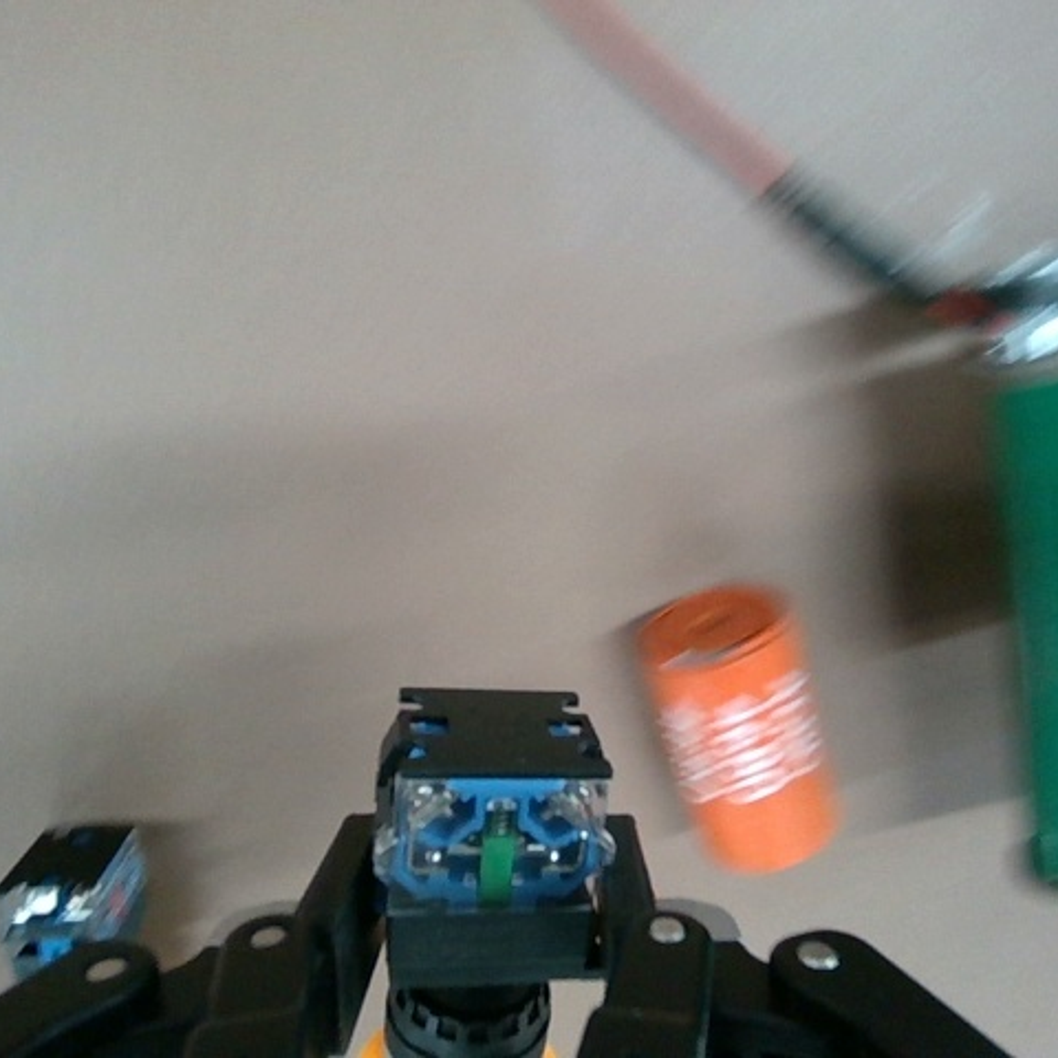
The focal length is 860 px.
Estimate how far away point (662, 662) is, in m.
0.252
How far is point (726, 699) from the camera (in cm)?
24.5
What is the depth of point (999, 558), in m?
0.284
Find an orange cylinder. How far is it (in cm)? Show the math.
Location: (721, 651)
Edge pixels: (705, 591), (780, 867)
Apparent span = sqrt((780 - 705)^2 + (867 - 591)^2) = 286 px
Actual span ≈ 8.8 cm
Depth = focal length * actual span / apparent span = 860 * 8.8 / 286 = 26.5 cm
